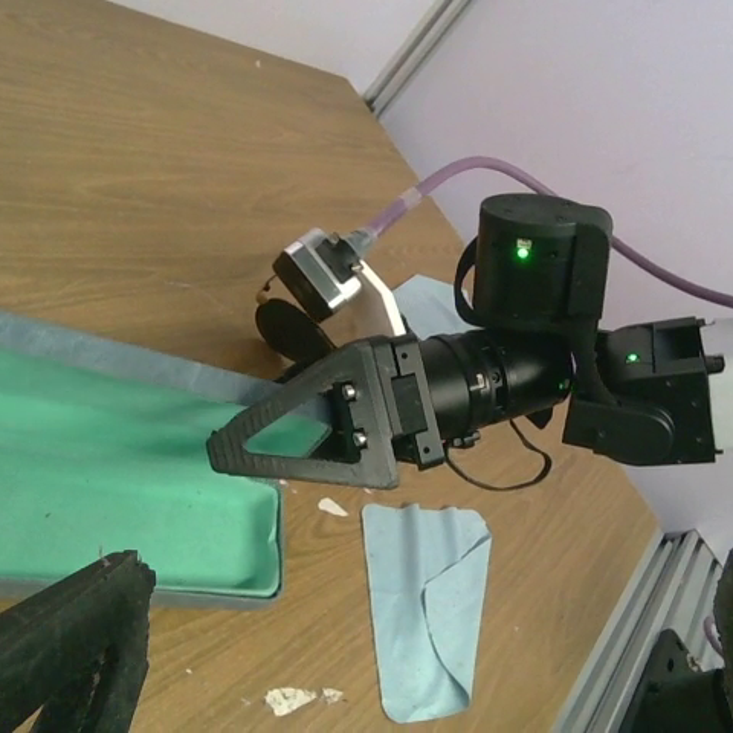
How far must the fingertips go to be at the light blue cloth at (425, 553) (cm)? 34 centimetres
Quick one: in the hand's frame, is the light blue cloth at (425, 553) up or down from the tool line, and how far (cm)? down 23 centimetres
